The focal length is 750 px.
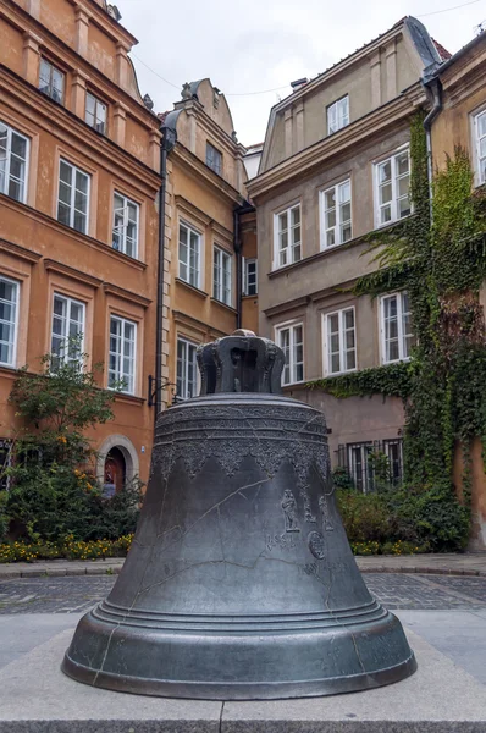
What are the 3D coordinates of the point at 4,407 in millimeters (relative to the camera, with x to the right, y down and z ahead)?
(-4798, 822, 15016)

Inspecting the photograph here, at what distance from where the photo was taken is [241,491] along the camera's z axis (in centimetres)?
390

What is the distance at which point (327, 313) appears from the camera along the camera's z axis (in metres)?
20.3

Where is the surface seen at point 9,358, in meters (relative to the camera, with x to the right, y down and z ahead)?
(-4.83, -0.16, 15.43)

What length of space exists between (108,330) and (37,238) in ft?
9.65

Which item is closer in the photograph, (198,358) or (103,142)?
(198,358)

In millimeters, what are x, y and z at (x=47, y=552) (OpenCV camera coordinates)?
(-3562, 3385, 13578)

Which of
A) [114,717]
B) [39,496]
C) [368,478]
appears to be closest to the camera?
[114,717]

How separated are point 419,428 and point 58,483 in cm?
797

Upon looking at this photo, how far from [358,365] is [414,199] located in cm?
427

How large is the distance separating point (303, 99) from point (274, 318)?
6.67 m

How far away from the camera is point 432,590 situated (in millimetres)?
9516

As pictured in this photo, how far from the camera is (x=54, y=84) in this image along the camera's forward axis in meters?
17.7

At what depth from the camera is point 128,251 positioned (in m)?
19.8

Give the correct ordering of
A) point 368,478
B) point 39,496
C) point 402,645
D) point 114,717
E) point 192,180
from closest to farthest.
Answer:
point 114,717
point 402,645
point 39,496
point 368,478
point 192,180

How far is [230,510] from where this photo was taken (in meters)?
3.87

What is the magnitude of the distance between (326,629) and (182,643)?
68cm

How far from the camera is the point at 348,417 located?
739 inches

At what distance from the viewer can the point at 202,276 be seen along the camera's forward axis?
74.9 feet

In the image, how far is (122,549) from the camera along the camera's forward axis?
563 inches

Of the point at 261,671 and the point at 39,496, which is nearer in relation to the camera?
the point at 261,671

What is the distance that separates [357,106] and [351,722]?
20.0m
